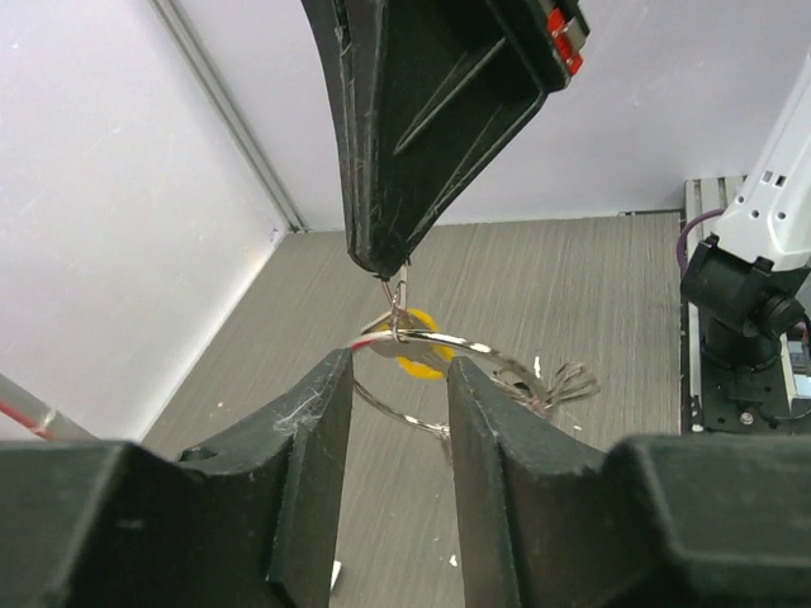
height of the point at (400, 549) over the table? 0.0 inches.
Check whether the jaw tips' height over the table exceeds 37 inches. No.
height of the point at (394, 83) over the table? 17.4 inches.
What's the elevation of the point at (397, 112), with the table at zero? 17.1 inches.
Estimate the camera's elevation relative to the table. 19.4 inches.
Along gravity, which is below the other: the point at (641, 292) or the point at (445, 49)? The point at (641, 292).
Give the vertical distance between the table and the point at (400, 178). 16.5 inches.
